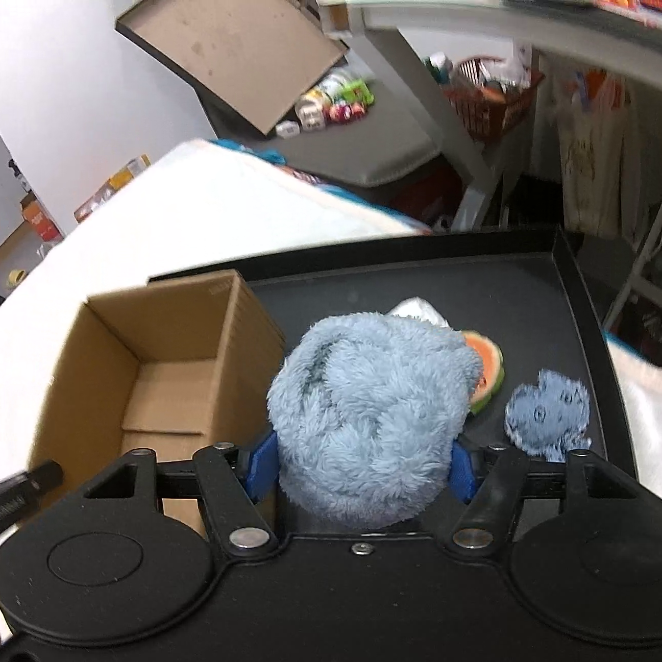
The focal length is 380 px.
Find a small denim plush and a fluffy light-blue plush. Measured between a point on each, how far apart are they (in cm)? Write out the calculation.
Small denim plush: at (549, 411), depth ≈ 20.8 cm
Fluffy light-blue plush: at (370, 403), depth ≈ 11.0 cm
Offset across the image ≈ 11.4 cm
Depth offset = 20.8 − 11.0 = 9.8 cm
Total distance = √(offset across the image² + depth offset²) = √(11.4² + 9.8²) = 15.0 cm
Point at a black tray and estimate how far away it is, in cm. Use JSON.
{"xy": [521, 286], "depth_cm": 28.2}
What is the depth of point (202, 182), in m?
0.481
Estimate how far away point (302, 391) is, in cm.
11.6
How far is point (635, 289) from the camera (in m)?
0.489
